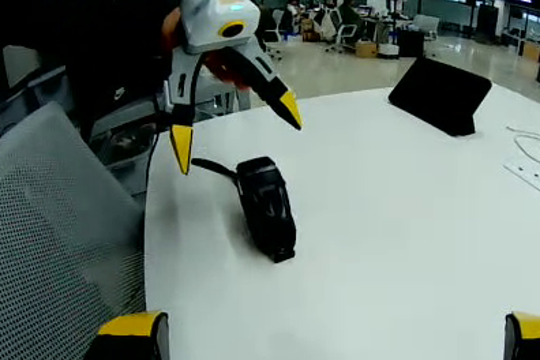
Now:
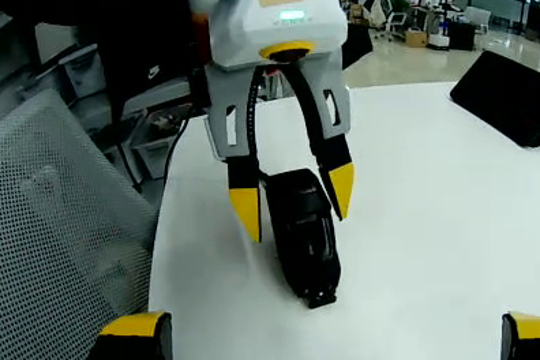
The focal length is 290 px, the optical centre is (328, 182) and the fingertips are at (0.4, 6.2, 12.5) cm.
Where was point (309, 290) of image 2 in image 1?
[273, 247]
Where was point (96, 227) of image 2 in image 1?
[97, 228]
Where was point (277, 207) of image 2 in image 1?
[246, 185]
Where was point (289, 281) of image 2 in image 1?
[257, 244]
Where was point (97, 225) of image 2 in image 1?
[98, 227]
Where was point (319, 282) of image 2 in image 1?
[280, 240]
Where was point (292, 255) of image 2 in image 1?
[258, 221]
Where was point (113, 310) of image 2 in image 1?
[110, 310]
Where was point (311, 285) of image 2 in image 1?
[274, 243]
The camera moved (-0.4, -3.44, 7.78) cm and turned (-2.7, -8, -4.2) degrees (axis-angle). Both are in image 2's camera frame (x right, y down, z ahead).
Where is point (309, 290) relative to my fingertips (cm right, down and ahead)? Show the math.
In image 1: (273, 247)
Lens distortion: small
With the camera's turn undone = (273, 247) rotated by (2.7, 8, 4.2) degrees = (310, 229)
Parallax in y = 229 − 290 = -61 px
Pixels from centre = 229 − 182 = 47 px
Depth = (focal length × move down − pixels from centre × move ahead) ÷ parallax = (290 × (-3.44) − 47 × 7.78) ÷ (-61) = (-997.6 − 365.66) ÷ (-61) = -1363.26 ÷ (-61) = 22.3 cm
Right of the camera ≈ -1.5 cm
Down from the camera ≈ 8.8 cm
Offset = (right, down, depth) − fingertips = (-1.5, 8.8, 22.3) − (0.4, 6.2, 12.5) = (-1.9, 2.6, 9.8) cm
Between the fingers? no
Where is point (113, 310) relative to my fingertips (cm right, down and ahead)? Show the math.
In image 1: (110, 310)
Lens distortion: too large to triangulate
Estimated depth ≈ 19.4 cm
Right of the camera ≈ -19.8 cm
Down from the camera ≈ 11.8 cm
Offset = (right, down, depth) − fingertips = (-19.8, 11.8, 19.4) − (0.4, 6.2, 12.5) = (-20.2, 5.6, 6.9) cm
Between the fingers? no
